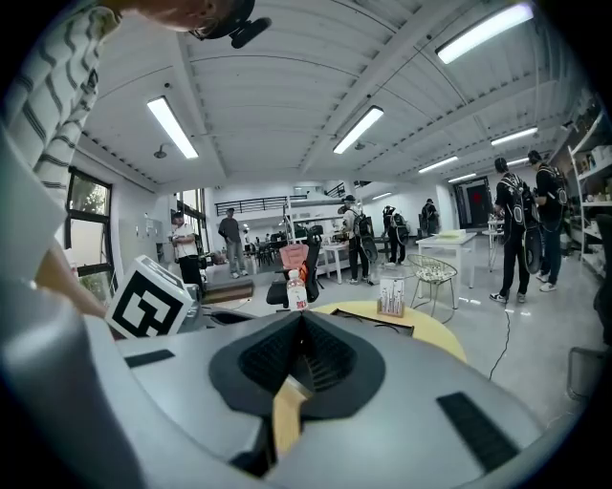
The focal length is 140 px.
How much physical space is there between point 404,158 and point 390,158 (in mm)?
493

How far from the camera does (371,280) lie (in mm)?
2635

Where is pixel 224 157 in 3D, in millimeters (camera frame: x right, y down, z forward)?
(-1675, -1731, 2474)

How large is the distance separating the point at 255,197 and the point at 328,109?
3616 mm

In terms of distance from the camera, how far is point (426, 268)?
1333 millimetres

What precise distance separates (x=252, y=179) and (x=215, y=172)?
3.035 feet

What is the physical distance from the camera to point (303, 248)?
2995 millimetres

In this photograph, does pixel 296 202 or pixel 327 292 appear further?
pixel 296 202

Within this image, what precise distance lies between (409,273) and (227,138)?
4.241m

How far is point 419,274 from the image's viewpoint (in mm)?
1297

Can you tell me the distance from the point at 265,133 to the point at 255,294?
9.788ft

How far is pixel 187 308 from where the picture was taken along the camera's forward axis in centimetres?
9.9

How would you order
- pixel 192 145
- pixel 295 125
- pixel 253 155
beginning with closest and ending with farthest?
pixel 192 145 → pixel 295 125 → pixel 253 155

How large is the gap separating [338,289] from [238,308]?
1.771 metres

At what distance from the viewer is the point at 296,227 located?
3.107 meters

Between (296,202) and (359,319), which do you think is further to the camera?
(296,202)

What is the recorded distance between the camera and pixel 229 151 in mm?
2334

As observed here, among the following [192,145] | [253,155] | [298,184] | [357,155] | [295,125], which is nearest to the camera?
[192,145]

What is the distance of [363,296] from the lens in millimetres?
2073

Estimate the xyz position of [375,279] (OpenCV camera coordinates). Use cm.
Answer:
(136.0, 74.5, 264.5)

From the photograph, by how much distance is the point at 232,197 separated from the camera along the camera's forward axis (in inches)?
182.00

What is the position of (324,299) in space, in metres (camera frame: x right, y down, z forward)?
(0.291, 0.919, 2.195)

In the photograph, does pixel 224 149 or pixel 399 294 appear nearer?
pixel 399 294
